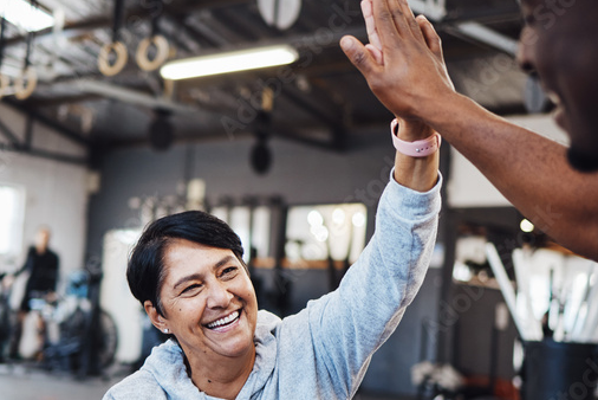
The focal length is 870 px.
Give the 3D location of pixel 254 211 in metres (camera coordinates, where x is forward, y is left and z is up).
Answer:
(12.86, 0.66, -0.17)

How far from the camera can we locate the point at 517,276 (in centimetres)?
784

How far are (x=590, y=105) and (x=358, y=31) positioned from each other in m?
7.57

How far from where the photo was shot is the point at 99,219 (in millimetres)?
14987

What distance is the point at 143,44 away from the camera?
22.8ft

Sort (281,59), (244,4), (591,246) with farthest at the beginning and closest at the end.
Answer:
(244,4)
(281,59)
(591,246)

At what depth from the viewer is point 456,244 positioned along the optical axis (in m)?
11.0

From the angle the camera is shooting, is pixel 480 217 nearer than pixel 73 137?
Yes

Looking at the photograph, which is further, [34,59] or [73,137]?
[73,137]

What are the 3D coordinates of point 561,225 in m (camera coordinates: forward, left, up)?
(1.09, -0.31, -0.03)

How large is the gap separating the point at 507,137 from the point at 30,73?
7645 mm

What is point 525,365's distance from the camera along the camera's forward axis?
6.87 m

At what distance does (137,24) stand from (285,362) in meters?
9.43

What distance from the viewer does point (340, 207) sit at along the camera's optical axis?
12.1 m

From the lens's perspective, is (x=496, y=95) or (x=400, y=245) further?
(x=496, y=95)

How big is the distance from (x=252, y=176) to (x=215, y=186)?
2.39 feet

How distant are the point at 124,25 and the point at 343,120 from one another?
333cm

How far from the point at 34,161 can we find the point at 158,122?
17.0ft

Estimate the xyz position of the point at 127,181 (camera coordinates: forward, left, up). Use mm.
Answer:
(14680, 2934, 317)

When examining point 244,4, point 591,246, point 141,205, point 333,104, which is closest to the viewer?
point 591,246

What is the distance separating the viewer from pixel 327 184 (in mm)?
12299

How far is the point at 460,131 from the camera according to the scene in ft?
3.77

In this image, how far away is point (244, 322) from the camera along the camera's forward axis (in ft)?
5.41
